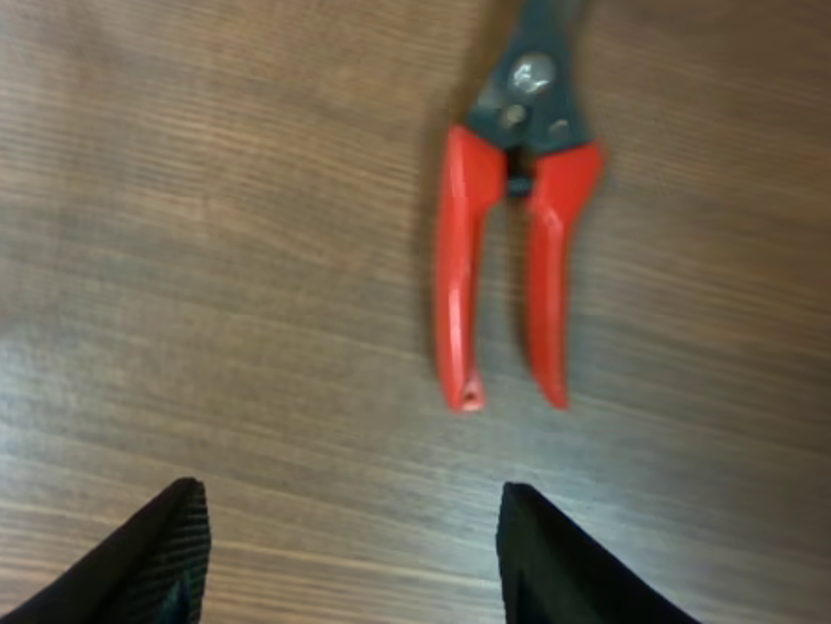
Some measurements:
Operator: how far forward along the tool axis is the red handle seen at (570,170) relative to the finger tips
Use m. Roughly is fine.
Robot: 0.12 metres in the pointing direction.
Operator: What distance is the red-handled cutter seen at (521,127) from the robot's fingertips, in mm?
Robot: The fingertips are 140 millimetres from the red-handled cutter seen at (521,127).
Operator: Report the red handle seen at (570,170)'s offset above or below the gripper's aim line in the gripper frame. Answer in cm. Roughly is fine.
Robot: In the gripper's frame, the vertical correction needed to align with the red handle seen at (570,170) is 3 centimetres up.
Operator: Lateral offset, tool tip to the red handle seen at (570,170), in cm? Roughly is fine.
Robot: For the red handle seen at (570,170): 7 centimetres to the right.
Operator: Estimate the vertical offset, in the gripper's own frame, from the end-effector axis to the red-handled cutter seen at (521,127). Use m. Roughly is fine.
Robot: In the tool frame, the vertical correction needed to align with the red-handled cutter seen at (521,127) is 0.04 metres up.
